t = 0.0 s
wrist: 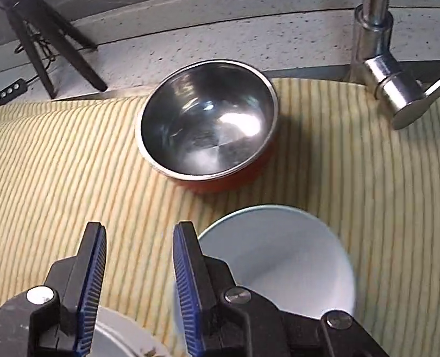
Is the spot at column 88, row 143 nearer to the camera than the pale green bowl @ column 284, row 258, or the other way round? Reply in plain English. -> Closer: the pale green bowl @ column 284, row 258
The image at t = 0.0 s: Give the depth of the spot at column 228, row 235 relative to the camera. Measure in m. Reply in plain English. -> The spot at column 228, row 235 sits about 0.210 m away.
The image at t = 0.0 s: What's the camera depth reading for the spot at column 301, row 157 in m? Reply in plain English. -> Somewhere near 0.274 m.
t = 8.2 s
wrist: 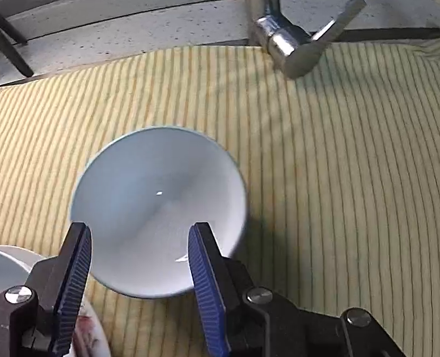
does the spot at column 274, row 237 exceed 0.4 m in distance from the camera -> no
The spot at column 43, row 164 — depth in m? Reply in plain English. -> Somewhere near 0.281 m.
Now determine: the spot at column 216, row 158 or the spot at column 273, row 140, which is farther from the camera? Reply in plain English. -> My answer is the spot at column 273, row 140.
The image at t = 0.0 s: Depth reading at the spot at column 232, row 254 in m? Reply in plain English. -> Depth: 0.217 m.
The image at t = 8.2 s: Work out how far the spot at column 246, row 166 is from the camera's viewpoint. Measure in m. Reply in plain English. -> 0.266 m, roughly.
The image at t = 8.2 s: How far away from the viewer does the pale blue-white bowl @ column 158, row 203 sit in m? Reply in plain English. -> Close to 0.241 m.
